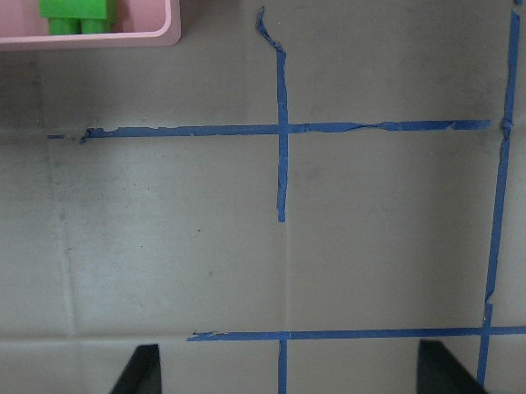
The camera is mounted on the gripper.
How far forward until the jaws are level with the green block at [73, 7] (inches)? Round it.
10 in in the pointing direction.
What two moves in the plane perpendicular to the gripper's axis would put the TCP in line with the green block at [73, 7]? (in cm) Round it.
The gripper should go 18 cm left and 21 cm up.
